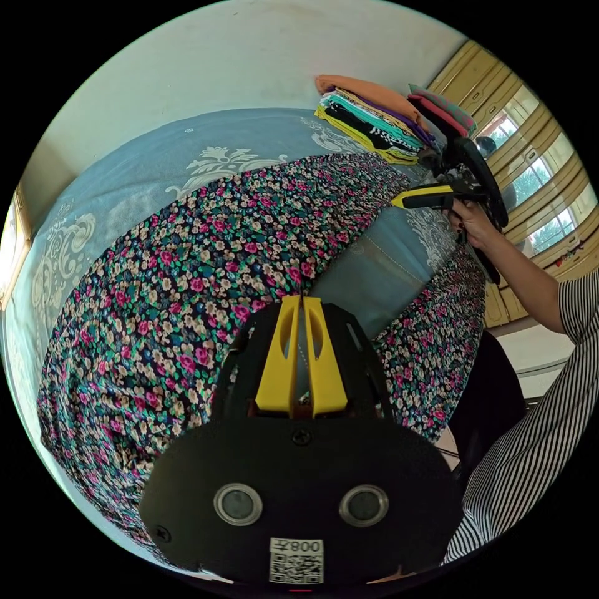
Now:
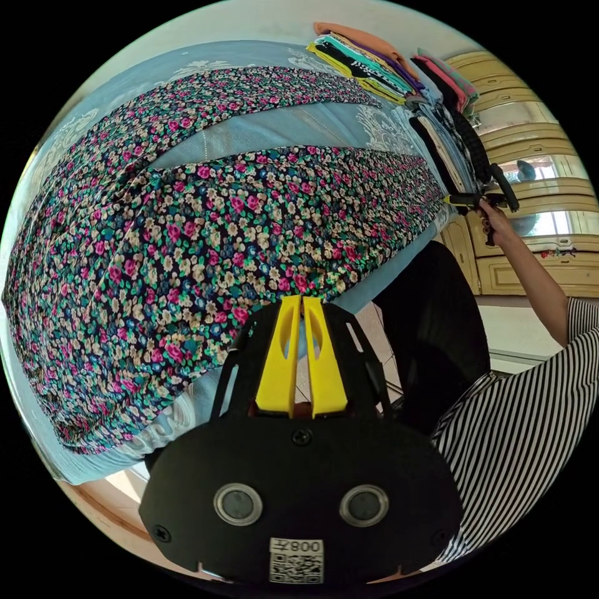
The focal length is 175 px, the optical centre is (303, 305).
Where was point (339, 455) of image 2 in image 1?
on the gripper
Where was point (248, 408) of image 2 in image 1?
on the gripper
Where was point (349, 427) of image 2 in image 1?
on the gripper
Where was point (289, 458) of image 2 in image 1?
on the gripper
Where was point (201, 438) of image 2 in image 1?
on the gripper
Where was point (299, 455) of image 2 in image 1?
on the gripper
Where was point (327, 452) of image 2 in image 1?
on the gripper
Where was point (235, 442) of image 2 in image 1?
on the gripper
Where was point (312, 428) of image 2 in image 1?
on the gripper
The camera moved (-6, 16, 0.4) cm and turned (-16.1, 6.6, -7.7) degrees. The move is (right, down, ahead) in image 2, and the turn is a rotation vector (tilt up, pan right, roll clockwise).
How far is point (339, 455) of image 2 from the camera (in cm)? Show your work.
Same point in image 1: it moves with the camera, so can't triangulate
Depth by eye ≈ 4.1 cm
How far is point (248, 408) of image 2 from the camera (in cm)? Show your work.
Same point in image 1: it moves with the camera, so can't triangulate
Depth by eye ≈ 5.9 cm
